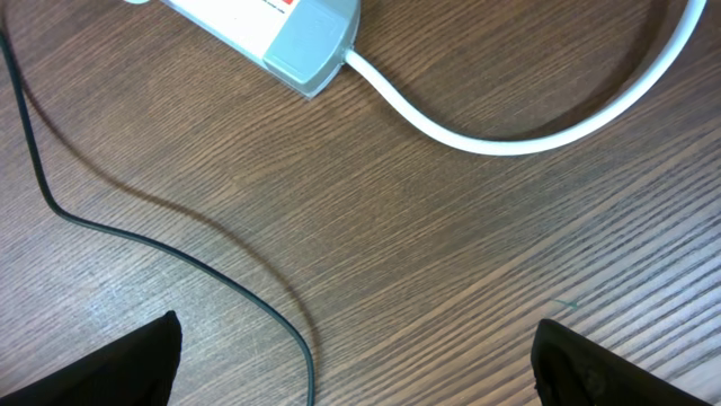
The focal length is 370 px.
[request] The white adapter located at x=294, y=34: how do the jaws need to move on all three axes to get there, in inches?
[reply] Go 1.4 inches to the left, 2.8 inches up and 5.7 inches forward.
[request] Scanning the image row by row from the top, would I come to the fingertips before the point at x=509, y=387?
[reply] Yes.
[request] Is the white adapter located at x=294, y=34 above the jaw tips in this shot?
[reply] Yes.
